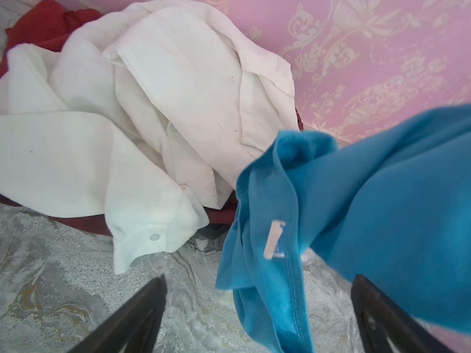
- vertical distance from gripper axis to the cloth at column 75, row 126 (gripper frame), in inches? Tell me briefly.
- Shift 1.7 inches up to line up.
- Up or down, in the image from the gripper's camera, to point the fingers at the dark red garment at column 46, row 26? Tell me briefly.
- Camera frame says up.
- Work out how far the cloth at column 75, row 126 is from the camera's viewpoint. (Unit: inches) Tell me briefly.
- That's 6.8 inches.
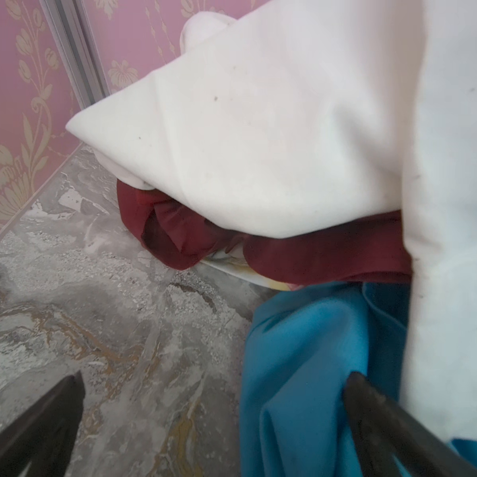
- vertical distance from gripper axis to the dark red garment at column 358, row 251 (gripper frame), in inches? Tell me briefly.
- Shift 1.3 inches up to line up.
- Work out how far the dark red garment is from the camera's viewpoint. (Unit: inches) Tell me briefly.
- That's 4.3 inches.
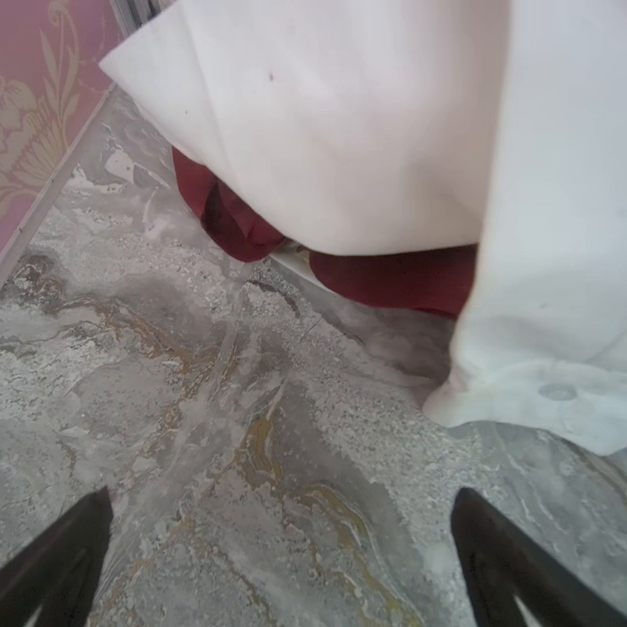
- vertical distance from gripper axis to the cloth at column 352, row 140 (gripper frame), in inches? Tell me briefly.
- Shift 3.2 inches up to line up.
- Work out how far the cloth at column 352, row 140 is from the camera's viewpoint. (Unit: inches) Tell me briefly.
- That's 4.5 inches.
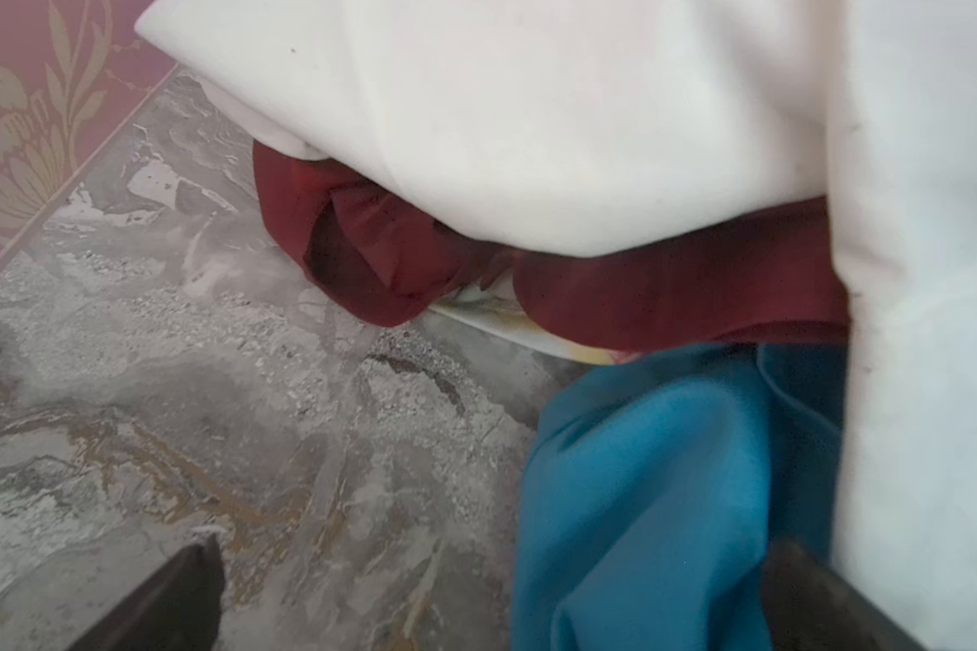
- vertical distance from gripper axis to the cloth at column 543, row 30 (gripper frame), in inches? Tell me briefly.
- Shift 2.9 inches up to line up.
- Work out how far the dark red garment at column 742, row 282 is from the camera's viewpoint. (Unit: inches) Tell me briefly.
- That's 4.4 inches.
